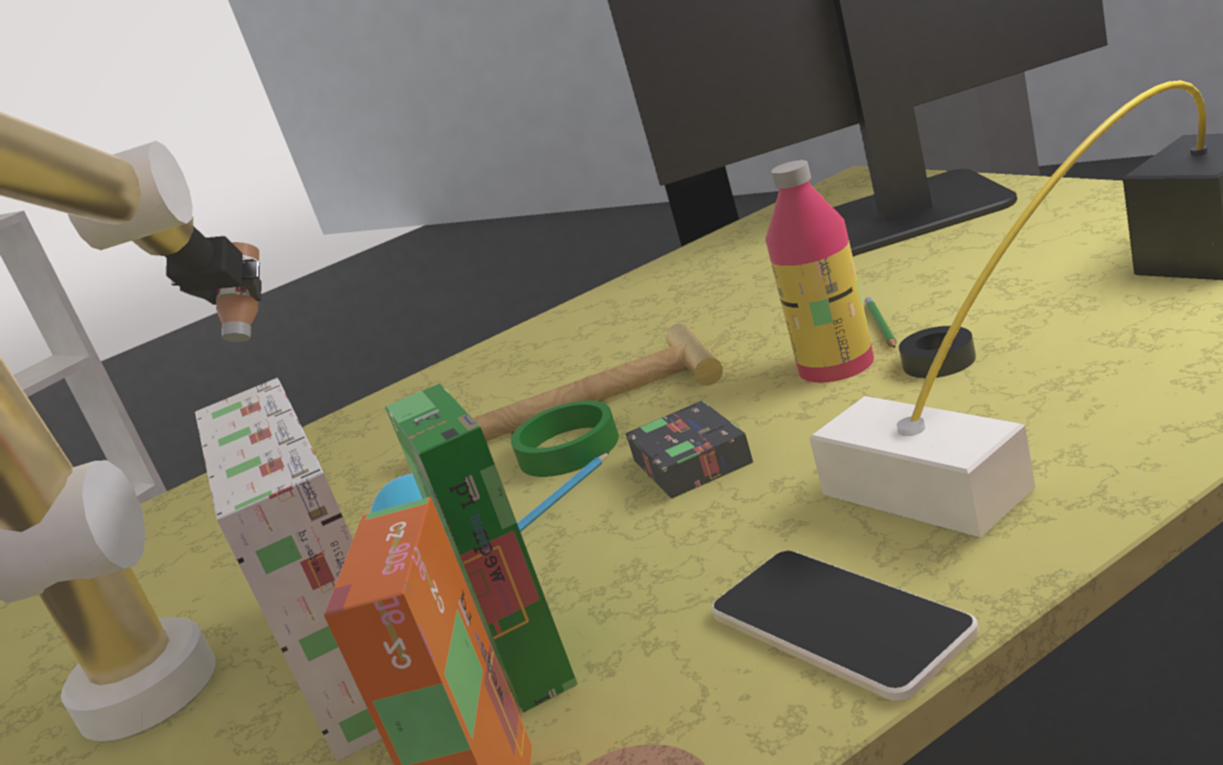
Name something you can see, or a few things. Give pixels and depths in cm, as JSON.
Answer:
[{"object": "hammer", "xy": [612, 381], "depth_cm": 105.4}]

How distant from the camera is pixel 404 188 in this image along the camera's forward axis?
5326 mm

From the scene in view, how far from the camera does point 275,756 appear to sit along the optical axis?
708mm

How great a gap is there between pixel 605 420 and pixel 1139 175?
0.486m

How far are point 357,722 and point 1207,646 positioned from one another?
1.256 m

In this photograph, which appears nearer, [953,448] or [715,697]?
[715,697]

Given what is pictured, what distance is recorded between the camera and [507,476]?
0.977 meters

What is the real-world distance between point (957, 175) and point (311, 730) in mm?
983

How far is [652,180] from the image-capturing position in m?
4.430

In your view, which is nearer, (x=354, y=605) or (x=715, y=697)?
(x=354, y=605)

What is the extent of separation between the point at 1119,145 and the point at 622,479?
2.951 metres

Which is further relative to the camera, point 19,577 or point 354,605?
point 19,577

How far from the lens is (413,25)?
478.8 centimetres

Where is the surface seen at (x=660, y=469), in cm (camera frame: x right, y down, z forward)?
(3.7, 6.6, 85.2)

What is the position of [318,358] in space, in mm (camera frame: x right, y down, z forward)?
(-1008, -84, 3893)

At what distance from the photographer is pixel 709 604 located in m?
0.720

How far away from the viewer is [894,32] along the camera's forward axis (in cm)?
119.3

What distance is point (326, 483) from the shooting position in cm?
63.7
